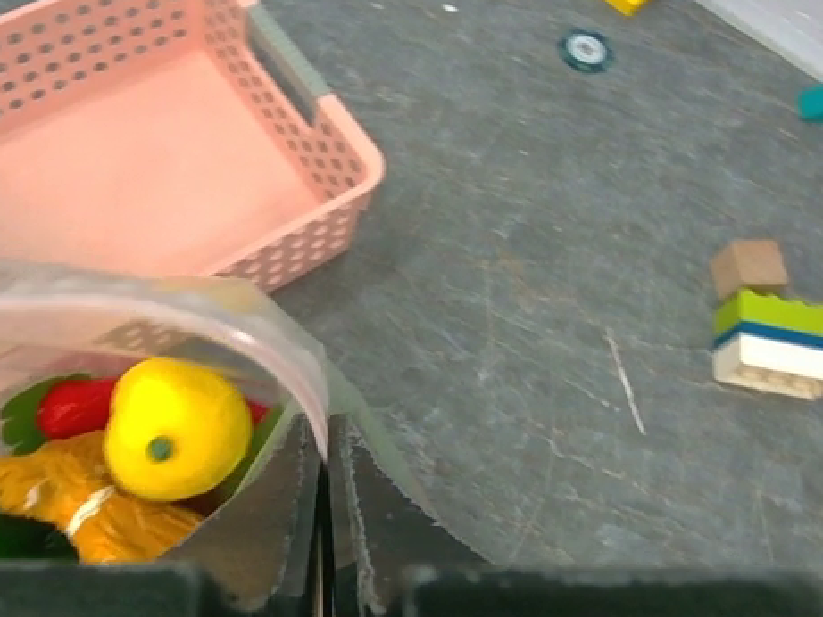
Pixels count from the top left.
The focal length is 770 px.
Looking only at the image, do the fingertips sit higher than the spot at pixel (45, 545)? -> Yes.
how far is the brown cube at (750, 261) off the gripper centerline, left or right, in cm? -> That's 26.2 centimetres to the right.
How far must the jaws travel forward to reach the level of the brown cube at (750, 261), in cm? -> 26.0 centimetres or so.
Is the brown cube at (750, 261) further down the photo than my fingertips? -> No.
